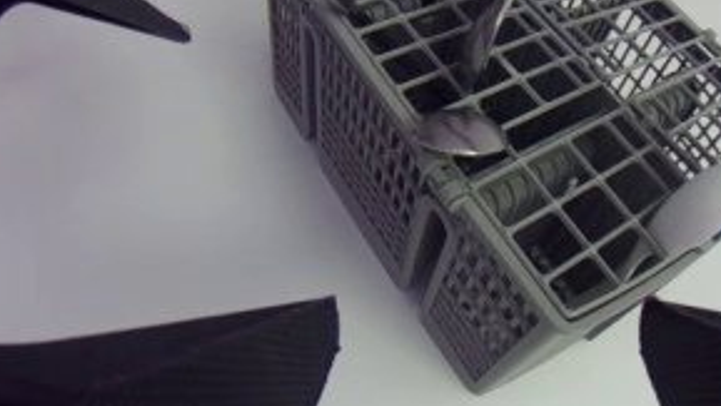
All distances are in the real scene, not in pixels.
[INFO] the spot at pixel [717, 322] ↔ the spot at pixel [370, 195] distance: 182 mm
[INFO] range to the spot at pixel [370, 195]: 247 mm
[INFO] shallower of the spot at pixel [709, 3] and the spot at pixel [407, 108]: The spot at pixel [407, 108]
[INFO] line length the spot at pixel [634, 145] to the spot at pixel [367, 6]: 108 mm
